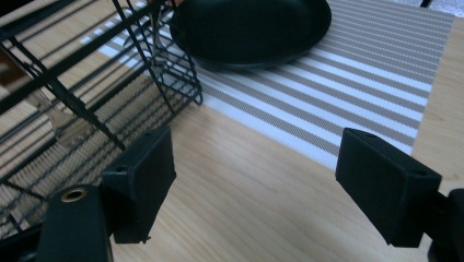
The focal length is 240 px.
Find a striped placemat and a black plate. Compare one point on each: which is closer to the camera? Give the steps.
Striped placemat: pixel (357, 85), depth ≈ 26.5 cm
Black plate: pixel (238, 34), depth ≈ 32.4 cm
Depths: 26.5 < 32.4
Closer to the camera: striped placemat
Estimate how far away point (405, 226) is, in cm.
6.9
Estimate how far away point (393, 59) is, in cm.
28.2
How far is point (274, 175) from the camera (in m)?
0.216
